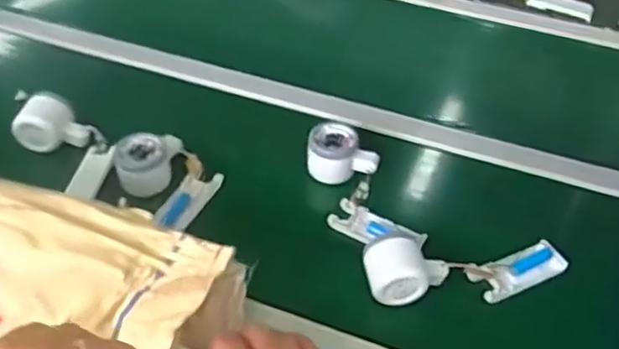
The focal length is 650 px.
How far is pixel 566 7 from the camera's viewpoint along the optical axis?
113.1 cm

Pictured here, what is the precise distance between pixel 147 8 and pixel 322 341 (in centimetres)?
161.9

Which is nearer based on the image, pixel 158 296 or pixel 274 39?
pixel 158 296

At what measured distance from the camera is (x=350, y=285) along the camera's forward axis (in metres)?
0.681

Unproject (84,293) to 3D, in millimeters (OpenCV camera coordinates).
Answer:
(-185, 98, 535)

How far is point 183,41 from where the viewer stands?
2.094 meters

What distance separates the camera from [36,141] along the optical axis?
31.75 inches

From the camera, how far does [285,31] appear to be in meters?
1.934

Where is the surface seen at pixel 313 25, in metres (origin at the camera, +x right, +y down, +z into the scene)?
(0.011, -0.430, 1.879)

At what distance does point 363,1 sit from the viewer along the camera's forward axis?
1.747m

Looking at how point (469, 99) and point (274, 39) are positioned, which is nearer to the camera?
point (469, 99)

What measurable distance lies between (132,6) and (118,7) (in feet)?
0.138

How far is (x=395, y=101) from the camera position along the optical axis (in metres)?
1.951

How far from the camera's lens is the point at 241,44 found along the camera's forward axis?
6.891ft

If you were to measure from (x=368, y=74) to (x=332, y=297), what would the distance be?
126.8cm

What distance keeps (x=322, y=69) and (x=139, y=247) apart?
1.407 meters

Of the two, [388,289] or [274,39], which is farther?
[274,39]

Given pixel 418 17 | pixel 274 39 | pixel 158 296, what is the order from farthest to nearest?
1. pixel 274 39
2. pixel 418 17
3. pixel 158 296

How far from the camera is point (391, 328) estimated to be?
66.6 cm

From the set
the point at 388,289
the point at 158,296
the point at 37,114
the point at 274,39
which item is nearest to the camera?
the point at 158,296

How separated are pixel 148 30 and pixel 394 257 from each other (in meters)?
1.640

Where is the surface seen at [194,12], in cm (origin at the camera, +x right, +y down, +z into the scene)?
(-36.1, -50.8, 203.9)
